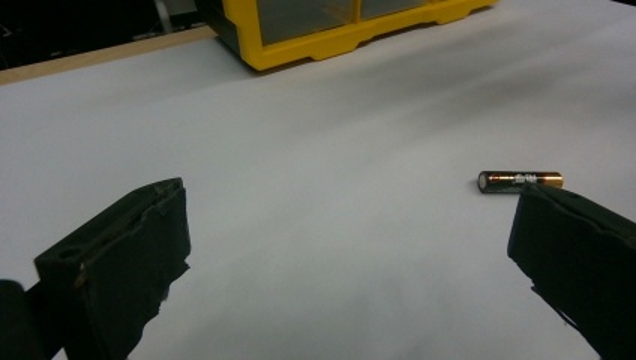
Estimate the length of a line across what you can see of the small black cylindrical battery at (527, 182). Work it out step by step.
Actual size ≈ 5.3 cm
Endpoints: (477, 182), (563, 182)
Size in pixels = 563 - 477 = 86 px
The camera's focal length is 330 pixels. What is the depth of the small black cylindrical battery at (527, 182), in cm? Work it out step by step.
Distance from the camera = focal length · actual size / size in pixels = 330 · 5.3 / 86 = 20.3 cm
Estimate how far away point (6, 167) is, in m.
0.24
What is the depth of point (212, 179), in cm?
23.0
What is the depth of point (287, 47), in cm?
32.5
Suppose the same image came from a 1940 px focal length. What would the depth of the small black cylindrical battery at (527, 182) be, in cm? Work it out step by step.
Distance from the camera = focal length · actual size / size in pixels = 1940 · 5.3 / 86 = 119.6 cm
